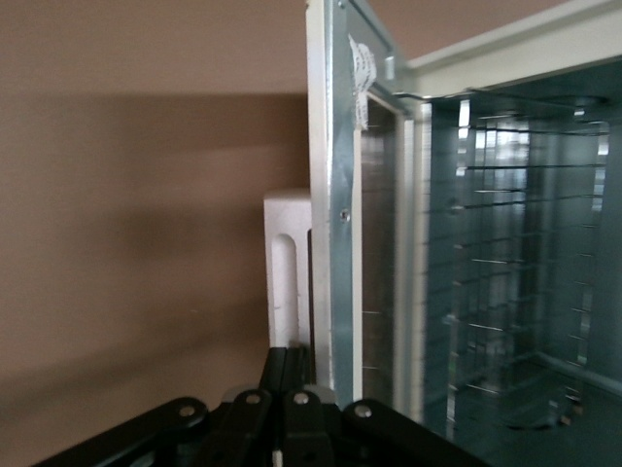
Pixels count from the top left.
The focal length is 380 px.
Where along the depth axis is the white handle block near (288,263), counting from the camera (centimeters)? 15.7 centimeters
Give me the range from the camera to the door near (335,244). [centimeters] 13.9 centimeters
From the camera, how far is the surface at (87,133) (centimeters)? 20.2 centimeters
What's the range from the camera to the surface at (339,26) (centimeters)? 13.4 centimeters
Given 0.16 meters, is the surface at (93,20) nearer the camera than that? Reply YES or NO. NO
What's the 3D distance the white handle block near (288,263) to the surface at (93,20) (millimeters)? 171 millimeters
